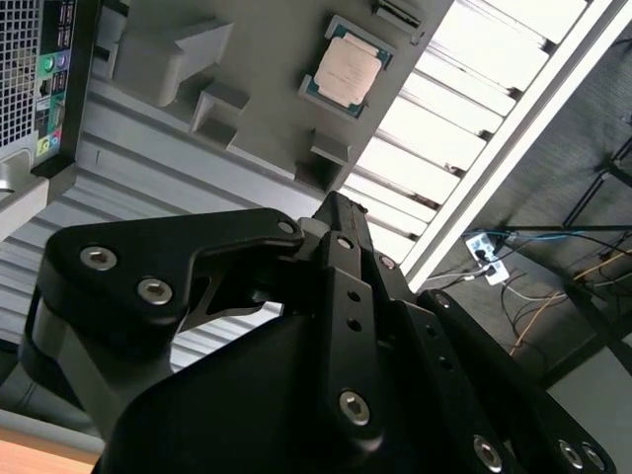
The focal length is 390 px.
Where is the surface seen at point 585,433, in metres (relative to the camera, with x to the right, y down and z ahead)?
(0.060, 0.044, 0.086)

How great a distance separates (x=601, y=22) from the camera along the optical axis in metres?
0.29

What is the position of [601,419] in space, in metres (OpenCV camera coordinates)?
(1.085, 0.696, 1.460)

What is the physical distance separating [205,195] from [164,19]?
0.507 ft

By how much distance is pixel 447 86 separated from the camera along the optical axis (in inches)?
12.80

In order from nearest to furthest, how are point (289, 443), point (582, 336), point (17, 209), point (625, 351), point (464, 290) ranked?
point (289, 443)
point (17, 209)
point (625, 351)
point (464, 290)
point (582, 336)

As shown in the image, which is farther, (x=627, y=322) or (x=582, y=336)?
(x=582, y=336)

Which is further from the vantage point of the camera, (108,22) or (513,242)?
(513,242)

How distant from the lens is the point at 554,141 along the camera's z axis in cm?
115.5

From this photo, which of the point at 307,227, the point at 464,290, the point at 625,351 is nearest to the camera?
the point at 307,227

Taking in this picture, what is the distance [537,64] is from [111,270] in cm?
35.5

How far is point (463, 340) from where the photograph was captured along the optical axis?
0.11 meters

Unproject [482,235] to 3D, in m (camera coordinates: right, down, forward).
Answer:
(0.561, 0.002, 1.302)

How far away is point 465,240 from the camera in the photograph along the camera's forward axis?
4.365ft

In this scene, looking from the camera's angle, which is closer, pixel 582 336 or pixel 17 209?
pixel 17 209

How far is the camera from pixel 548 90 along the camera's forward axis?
1.054ft

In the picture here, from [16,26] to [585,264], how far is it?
1647mm

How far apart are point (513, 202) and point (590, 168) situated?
0.24m

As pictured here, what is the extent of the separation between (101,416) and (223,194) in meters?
0.33

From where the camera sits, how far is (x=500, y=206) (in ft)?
4.17

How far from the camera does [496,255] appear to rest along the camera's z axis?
131.1cm

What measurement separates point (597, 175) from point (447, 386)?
143.5 cm

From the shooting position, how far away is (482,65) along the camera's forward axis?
31.4 centimetres
